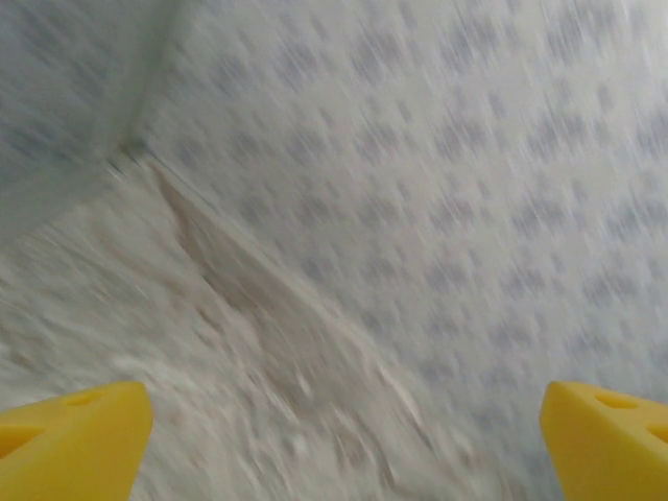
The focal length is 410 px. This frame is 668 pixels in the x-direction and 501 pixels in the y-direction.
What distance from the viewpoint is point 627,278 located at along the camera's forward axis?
424 mm

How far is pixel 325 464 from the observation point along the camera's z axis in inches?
18.10

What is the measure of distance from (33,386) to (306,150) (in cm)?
34.7

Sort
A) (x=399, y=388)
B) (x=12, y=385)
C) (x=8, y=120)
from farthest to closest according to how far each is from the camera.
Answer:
1. (x=399, y=388)
2. (x=8, y=120)
3. (x=12, y=385)

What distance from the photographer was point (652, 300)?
427 mm

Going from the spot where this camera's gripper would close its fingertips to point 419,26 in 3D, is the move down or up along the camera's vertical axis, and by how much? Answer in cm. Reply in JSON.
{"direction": "up", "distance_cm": 23.8}

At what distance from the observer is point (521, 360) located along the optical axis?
533mm

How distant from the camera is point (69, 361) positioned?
36.7 cm

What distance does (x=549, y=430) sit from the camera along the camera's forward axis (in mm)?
91

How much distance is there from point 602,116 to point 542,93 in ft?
0.181

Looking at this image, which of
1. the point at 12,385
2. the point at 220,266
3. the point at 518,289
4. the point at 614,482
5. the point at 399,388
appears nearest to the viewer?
the point at 614,482

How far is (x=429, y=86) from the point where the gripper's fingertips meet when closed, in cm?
36.5

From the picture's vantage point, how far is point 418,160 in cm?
43.6

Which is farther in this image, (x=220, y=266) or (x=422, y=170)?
(x=220, y=266)

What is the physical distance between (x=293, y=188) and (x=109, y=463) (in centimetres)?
44.9

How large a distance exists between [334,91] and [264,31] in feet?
0.307

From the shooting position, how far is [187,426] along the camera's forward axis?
0.397 meters

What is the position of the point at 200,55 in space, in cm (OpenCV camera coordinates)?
(-15.6, -22.1, 45.9)

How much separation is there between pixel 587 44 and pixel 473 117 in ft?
0.342

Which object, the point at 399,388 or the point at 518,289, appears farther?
the point at 399,388

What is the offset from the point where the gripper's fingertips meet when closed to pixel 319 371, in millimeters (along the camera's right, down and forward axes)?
(-26, 118, 431)

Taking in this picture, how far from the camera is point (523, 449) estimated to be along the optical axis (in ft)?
2.053

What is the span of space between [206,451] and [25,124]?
36.7 centimetres

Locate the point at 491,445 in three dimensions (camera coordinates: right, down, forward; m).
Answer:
(0.237, 0.302, 0.633)

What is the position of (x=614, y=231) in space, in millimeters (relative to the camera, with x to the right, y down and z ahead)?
(273, -20, 403)

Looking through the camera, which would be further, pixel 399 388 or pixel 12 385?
pixel 399 388

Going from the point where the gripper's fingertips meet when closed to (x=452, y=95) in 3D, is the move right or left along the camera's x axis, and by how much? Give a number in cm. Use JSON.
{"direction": "right", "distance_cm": 10.7}
